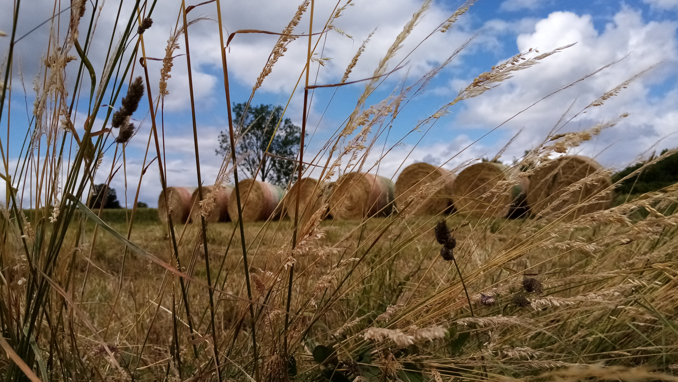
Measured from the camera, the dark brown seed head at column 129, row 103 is 35.8 cm away.
